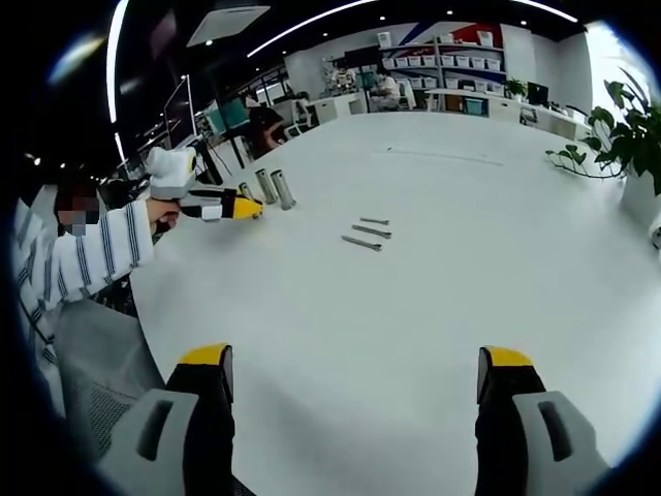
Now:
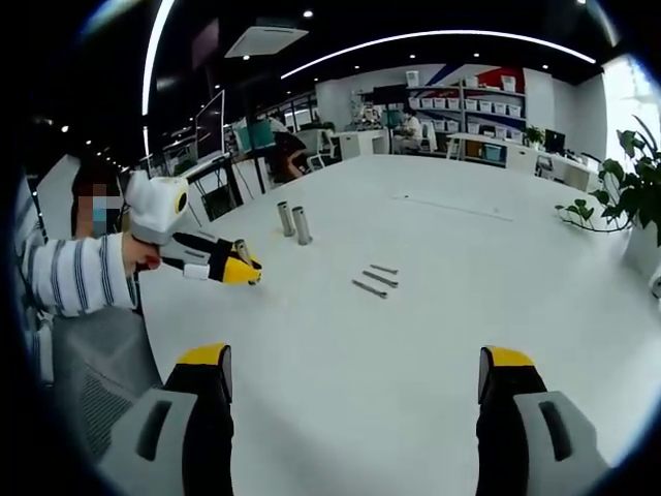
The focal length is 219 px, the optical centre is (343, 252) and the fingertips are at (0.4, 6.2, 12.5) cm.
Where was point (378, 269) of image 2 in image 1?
[368, 221]
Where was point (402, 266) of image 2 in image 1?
[392, 215]
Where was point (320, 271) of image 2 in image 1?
[307, 232]
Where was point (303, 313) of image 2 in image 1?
[293, 278]
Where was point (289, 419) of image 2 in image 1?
[291, 393]
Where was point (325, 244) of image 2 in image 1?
[309, 206]
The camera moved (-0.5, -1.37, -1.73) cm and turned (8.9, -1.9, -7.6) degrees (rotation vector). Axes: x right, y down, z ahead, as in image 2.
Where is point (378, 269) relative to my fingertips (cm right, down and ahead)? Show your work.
Match in image 1: (368, 221)
Lens distortion: small
Without the rotation = (368, 221) rotated by (-8.9, 1.9, 7.6) degrees = (377, 259)
Disparity in y = 259 - 269 = -10 px
Pixels from centre = 259 - 252 = 7 px
Depth = (focal length · move down - pixels from centre · move ahead) / disparity = (219 · (-1.37) - 7 · (-1.73)) / (-10) = (-300.03 - (-12.11)) / (-10) = -287.92 / (-10) = 28.8 cm
Right of the camera = (x - centre x) · depth / focal length = (378 - 343) · 28.8 / 219 = 4.6 cm
Down from the camera = (y - centre y) · depth / focal length = (269 - 252) · 28.8 / 219 = 2.2 cm
Offset = (right, down, depth) - fingertips = (4.6, 2.2, 28.8) - (0.4, 6.2, 12.5) = (4.2, -4.0, 16.3) cm
Between the fingers? no
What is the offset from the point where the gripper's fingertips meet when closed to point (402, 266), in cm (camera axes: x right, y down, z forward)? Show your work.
Match in image 1: (392, 215)
Lens distortion: small
Without the rotation = (392, 215) rotated by (-8.9, 1.9, 7.6) degrees = (401, 256)
Disparity in y = 256 - 266 = -10 px
Pixels from centre = 256 - 252 = 4 px
Depth = (focal length · move down - pixels from centre · move ahead) / disparity = (219 · (-1.37) - 4 · (-1.73)) / (-10) = (-300.03 - (-6.92)) / (-10) = -293.11 / (-10) = 29.3 cm
Right of the camera = (x - centre x) · depth / focal length = (402 - 343) · 29.3 / 219 = 7.9 cm
Down from the camera = (y - centre y) · depth / focal length = (266 - 252) · 29.3 / 219 = 1.9 cm
Offset = (right, down, depth) - fingertips = (7.9, 1.9, 29.3) - (0.4, 6.2, 12.5) = (7.5, -4.3, 16.8) cm
Between the fingers? no
